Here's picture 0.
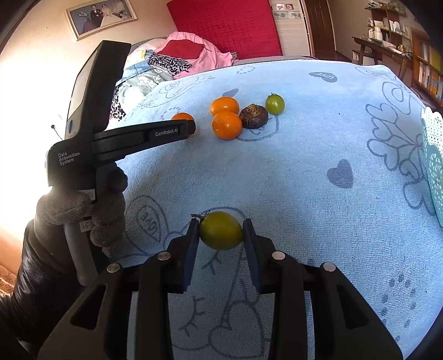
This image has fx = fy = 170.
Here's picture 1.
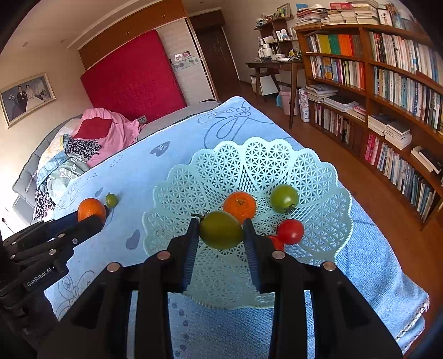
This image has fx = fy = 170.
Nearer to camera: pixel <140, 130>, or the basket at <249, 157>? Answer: The basket at <249, 157>
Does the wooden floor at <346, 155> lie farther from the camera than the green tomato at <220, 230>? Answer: Yes
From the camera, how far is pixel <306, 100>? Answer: 154.8 centimetres
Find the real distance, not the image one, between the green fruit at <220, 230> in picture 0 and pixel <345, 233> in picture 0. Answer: 10.5 centimetres
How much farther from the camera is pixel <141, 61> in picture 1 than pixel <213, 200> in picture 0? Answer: 208.6 centimetres
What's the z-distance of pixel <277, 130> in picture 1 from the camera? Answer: 34.1 centimetres
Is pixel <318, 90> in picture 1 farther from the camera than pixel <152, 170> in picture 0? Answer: Yes
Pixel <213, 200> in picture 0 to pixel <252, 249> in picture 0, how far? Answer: 9.0 centimetres
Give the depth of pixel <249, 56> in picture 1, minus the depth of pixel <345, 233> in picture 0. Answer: 301.9 centimetres
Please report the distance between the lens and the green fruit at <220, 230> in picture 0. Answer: 10.9 centimetres
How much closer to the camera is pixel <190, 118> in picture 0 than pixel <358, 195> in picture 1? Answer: 64.3 centimetres
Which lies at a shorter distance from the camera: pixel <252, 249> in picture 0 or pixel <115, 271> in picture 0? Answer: Pixel <115, 271> in picture 0
